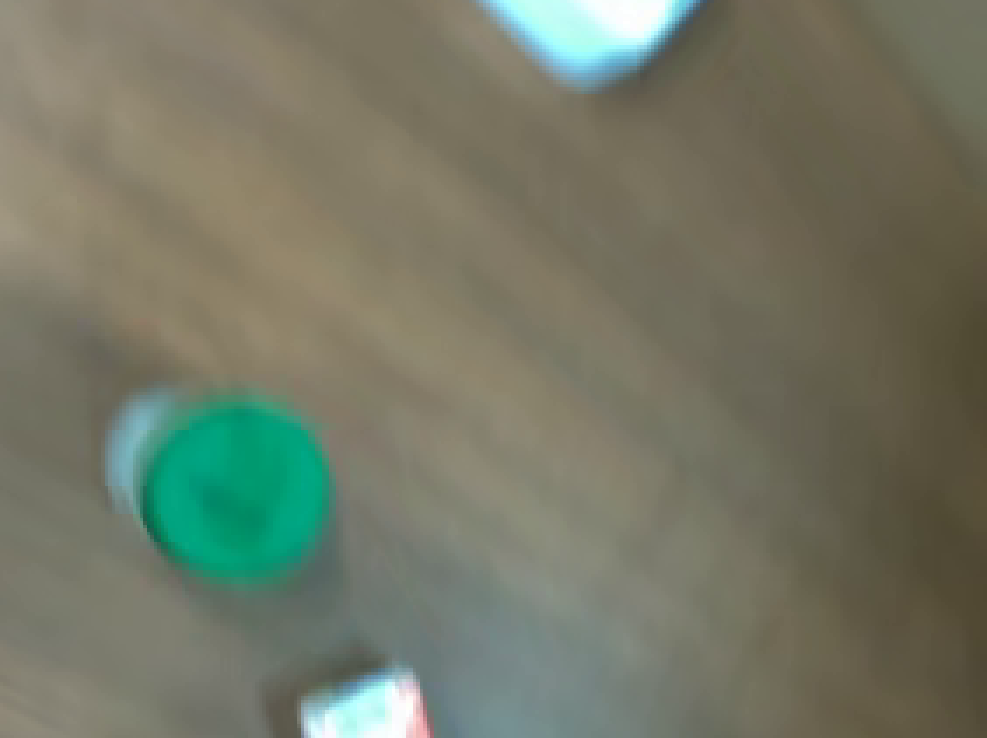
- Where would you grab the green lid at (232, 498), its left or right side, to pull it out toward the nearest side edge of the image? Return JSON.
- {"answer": "left"}
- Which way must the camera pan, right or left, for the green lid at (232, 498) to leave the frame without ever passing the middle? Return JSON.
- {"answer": "right"}
